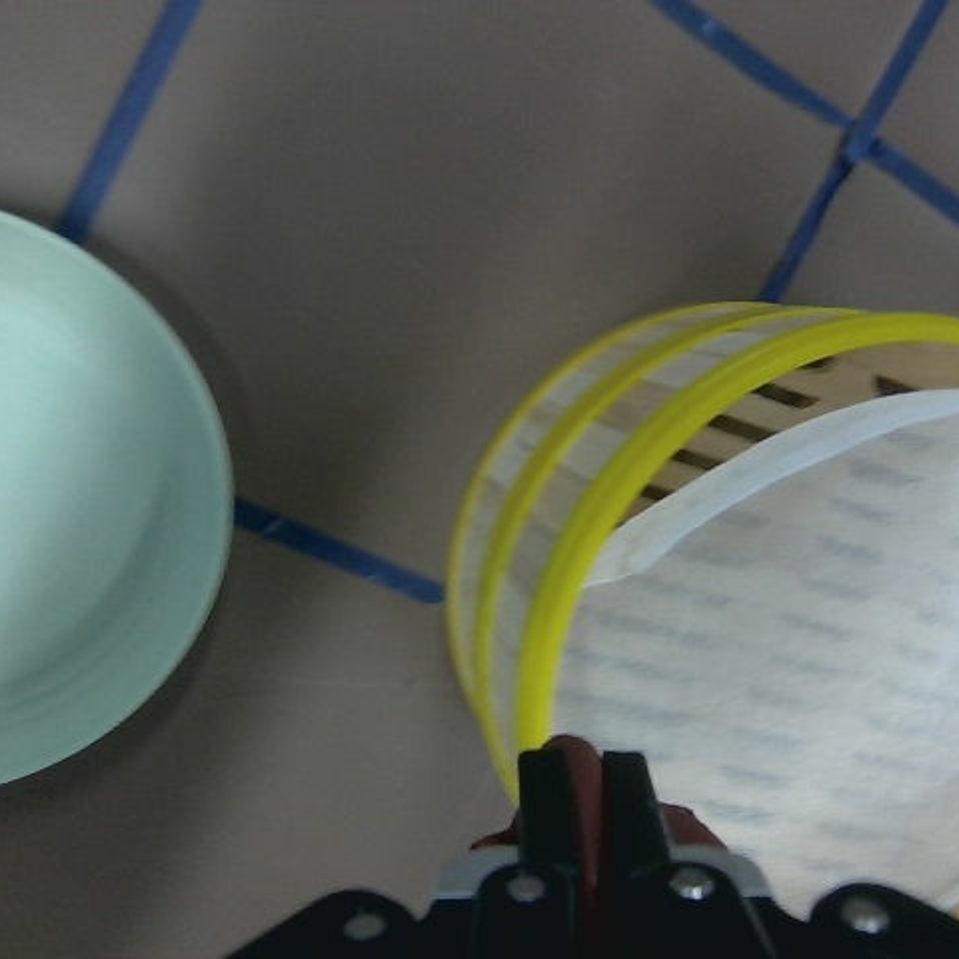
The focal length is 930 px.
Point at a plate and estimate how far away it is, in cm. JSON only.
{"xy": [48, 478], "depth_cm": 30.7}
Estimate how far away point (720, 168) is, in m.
0.379
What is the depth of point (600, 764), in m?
0.154
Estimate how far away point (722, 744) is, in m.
0.303
